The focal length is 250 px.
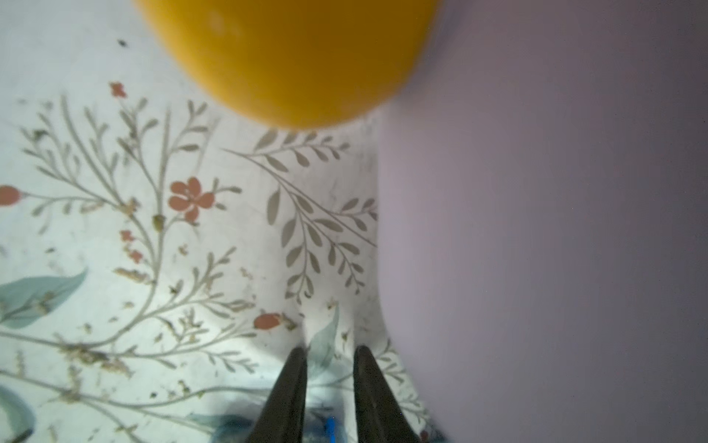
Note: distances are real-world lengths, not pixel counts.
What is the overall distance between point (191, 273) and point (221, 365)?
35 mm

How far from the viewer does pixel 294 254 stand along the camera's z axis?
0.271ft

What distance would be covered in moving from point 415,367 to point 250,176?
0.090m

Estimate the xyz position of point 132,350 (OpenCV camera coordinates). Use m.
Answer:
(-0.070, 0.042, 0.085)

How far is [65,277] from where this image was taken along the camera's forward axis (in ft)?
0.252

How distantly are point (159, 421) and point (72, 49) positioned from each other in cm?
11.6

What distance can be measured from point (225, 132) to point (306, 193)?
28 mm

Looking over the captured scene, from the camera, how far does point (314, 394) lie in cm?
9.7

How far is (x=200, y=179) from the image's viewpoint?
7.4 cm

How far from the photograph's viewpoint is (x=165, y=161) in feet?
0.234

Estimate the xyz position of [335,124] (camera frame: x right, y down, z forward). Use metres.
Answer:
(-0.001, -0.027, 0.076)

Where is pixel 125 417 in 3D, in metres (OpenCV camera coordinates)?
(-0.078, 0.069, 0.092)

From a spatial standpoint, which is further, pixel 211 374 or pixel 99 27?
pixel 211 374

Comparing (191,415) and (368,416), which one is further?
(191,415)

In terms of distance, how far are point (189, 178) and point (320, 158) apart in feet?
0.128

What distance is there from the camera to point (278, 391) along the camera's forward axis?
0.226 ft

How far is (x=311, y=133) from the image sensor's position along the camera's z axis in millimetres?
74

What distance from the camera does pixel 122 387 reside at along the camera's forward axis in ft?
0.290

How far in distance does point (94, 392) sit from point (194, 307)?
4.9 centimetres

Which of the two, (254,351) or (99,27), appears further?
(254,351)

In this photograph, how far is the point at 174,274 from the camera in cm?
8.0
